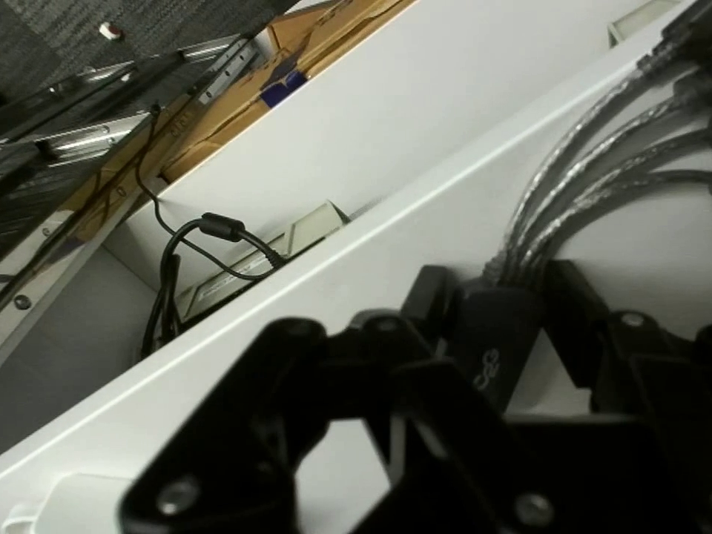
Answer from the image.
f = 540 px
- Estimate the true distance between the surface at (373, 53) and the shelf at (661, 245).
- 0.367 m
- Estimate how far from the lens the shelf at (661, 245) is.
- 0.158 m
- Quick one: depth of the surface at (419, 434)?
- 0.097 m
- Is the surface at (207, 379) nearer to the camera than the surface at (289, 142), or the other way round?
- the surface at (207, 379)
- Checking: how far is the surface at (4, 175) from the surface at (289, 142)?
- 0.393 m
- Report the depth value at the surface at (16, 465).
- 0.217 m
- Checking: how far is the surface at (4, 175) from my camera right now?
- 0.677 m
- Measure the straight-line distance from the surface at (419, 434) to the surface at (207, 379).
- 0.120 m
